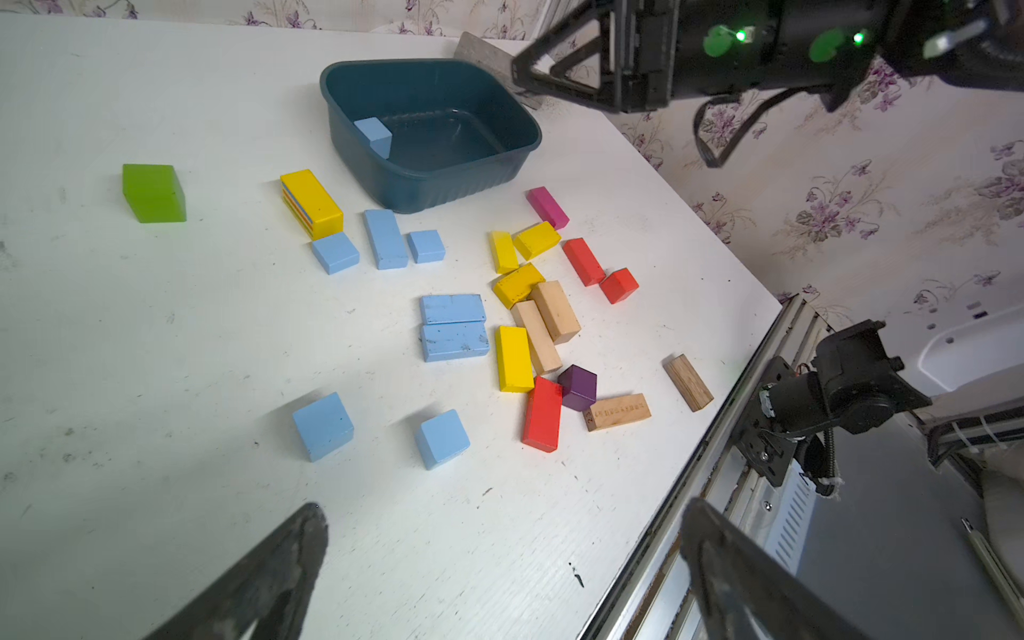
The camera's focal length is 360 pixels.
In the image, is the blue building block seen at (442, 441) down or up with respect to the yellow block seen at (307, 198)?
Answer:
Down
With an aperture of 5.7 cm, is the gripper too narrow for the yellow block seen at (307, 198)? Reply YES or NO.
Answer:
NO
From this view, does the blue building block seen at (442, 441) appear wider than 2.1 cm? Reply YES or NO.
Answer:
YES
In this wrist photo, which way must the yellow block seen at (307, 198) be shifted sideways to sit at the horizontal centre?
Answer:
Right
